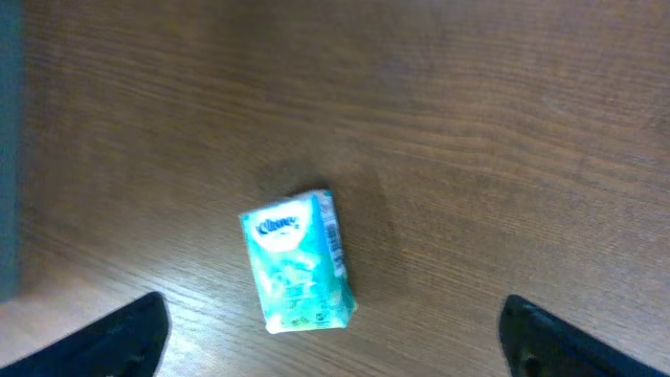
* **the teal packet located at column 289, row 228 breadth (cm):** 5.3
